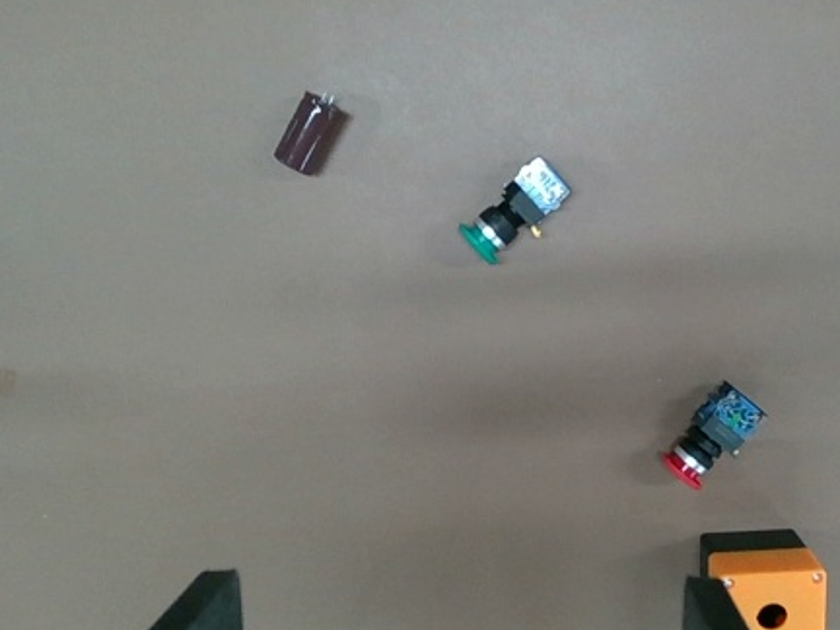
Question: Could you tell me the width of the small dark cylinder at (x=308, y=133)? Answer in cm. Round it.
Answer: approx. 3 cm

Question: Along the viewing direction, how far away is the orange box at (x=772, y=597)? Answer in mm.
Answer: approx. 538 mm

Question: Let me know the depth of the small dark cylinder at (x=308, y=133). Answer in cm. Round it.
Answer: approx. 51 cm

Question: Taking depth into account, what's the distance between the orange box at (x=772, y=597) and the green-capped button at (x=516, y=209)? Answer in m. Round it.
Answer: approx. 0.33 m

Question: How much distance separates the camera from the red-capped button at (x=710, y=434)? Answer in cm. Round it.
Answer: approx. 55 cm

